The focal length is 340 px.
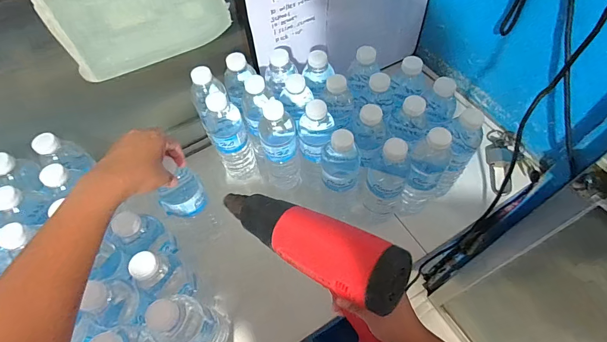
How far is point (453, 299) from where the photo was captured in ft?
4.220

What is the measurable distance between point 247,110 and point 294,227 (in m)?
0.245

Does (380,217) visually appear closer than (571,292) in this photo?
Yes

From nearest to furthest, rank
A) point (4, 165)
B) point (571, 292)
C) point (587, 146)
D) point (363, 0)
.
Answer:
point (4, 165)
point (587, 146)
point (363, 0)
point (571, 292)

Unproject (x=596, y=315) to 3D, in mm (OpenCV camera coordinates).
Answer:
(1168, 573, 1374)

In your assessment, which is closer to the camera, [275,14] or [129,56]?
[129,56]

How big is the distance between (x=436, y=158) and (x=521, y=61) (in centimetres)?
28.2

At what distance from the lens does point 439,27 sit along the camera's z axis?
744mm

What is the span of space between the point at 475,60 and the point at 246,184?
1.741 ft

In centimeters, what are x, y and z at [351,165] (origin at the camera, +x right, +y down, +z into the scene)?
(7.7, -0.9, 55.5)

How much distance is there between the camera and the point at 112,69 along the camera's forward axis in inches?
20.39

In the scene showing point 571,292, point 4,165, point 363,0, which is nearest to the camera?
point 4,165

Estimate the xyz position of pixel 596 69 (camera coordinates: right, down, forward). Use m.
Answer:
(0.437, -0.151, 0.513)

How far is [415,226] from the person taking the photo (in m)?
0.612

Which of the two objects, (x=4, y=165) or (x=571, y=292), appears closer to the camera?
(x=4, y=165)

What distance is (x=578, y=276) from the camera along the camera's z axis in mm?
1412

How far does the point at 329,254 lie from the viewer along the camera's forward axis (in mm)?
374

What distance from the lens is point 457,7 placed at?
2.248 feet

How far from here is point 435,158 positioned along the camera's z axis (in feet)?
1.678

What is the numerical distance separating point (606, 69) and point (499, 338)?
1.166 meters

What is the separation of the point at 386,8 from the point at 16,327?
724 millimetres

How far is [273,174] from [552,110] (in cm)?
51.5

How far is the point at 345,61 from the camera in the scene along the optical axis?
72.3 centimetres
